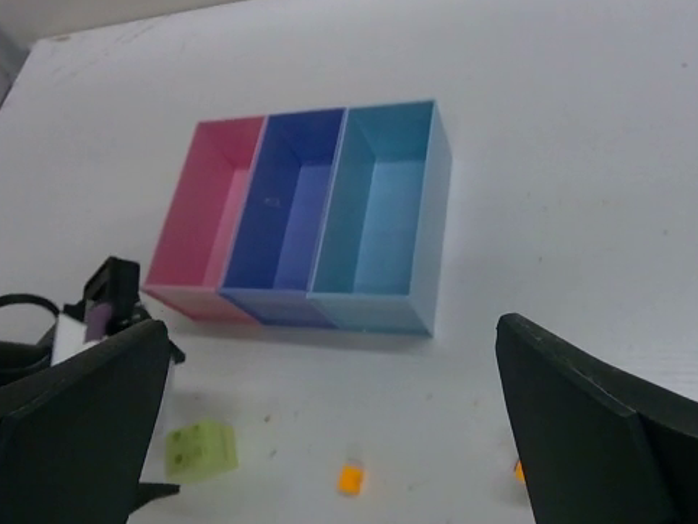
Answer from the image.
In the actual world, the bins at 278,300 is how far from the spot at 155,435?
about 16.8 cm

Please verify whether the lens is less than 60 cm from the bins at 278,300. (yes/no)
yes

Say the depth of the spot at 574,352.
about 11.1 cm

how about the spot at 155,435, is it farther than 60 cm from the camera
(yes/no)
no

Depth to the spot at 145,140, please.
about 64.4 cm

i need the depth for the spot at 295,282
about 48.6 cm

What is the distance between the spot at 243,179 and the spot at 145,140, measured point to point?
about 16.2 cm

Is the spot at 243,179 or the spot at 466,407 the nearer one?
the spot at 466,407

